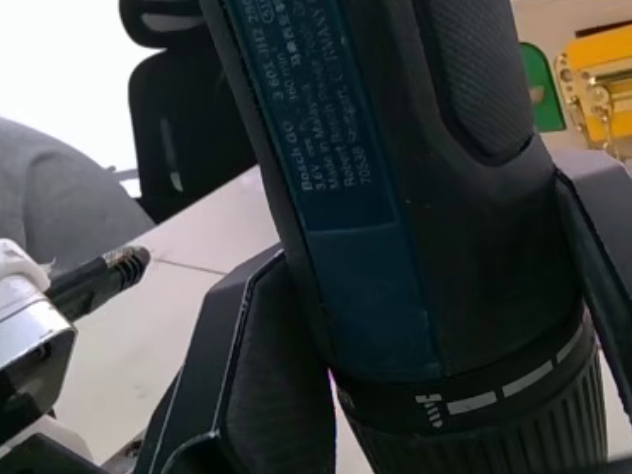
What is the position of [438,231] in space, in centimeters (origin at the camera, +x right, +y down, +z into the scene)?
(1.3, -0.1, 7.1)

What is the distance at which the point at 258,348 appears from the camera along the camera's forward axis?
75 millimetres

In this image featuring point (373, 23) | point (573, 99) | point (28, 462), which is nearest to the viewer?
point (373, 23)

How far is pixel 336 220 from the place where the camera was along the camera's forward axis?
7.4cm

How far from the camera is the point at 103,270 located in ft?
0.607

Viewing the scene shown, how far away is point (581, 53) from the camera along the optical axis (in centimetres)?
42.0

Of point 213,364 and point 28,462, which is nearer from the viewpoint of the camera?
point 213,364

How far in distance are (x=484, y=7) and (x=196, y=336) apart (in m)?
0.048

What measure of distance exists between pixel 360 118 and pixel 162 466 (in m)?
0.038

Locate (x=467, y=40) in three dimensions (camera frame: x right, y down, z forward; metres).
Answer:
(0.016, -0.020, 0.067)

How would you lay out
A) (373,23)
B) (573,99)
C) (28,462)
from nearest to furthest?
(373,23) < (28,462) < (573,99)

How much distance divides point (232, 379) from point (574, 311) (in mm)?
41

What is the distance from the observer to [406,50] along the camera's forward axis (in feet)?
0.214

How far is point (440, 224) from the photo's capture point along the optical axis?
7.1cm

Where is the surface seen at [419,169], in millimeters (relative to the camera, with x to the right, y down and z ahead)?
(11, -7, 69)

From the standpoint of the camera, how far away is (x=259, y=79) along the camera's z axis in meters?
0.070

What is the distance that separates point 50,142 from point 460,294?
101.6cm

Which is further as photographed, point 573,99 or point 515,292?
point 573,99

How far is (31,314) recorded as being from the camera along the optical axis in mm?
142

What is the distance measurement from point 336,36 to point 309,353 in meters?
0.040

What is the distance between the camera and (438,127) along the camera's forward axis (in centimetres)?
6.8

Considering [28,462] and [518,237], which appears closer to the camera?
[518,237]
